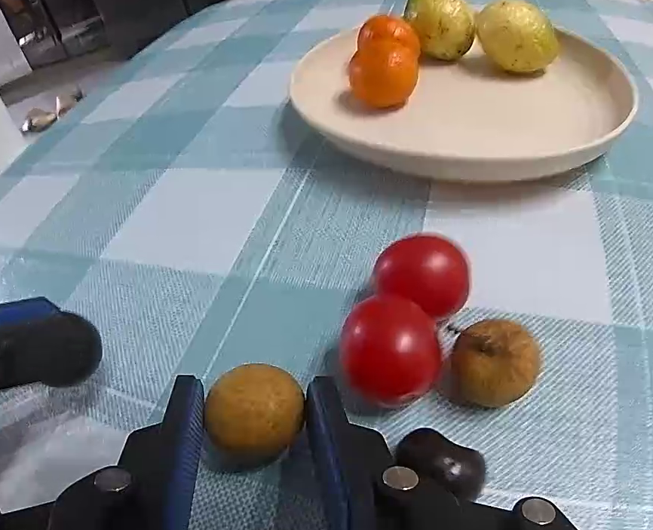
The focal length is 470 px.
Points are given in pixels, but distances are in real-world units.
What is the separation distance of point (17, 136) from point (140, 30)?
6.437ft

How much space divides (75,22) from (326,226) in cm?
317.7

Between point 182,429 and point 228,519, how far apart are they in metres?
0.051

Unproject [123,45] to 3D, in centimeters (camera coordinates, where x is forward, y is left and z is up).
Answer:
(223.5, 110.6, 126.9)

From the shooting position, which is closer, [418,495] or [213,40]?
[418,495]

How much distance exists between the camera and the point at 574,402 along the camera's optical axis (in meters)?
0.130

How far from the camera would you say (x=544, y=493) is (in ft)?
0.369

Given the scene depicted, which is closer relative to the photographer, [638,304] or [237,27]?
[638,304]

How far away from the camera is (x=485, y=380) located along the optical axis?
12.3cm

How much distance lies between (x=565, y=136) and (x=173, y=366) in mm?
222

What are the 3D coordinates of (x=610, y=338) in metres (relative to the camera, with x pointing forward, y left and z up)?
(0.142, -0.103, -0.025)

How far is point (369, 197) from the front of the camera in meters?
0.213

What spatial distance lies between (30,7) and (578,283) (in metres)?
3.573

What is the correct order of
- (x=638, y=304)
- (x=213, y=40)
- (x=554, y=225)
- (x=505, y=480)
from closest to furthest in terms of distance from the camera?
(x=505, y=480)
(x=638, y=304)
(x=554, y=225)
(x=213, y=40)

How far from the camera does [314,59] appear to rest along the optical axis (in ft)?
0.917

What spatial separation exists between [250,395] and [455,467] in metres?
0.056

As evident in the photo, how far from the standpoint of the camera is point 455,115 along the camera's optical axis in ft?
0.807

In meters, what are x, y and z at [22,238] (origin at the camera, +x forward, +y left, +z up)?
(0.248, 0.192, 0.018)

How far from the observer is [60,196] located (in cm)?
27.4

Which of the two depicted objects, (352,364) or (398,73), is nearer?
(352,364)

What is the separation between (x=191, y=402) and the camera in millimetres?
103

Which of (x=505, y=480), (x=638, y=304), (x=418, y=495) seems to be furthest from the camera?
(x=638, y=304)

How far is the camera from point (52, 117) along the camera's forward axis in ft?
5.963
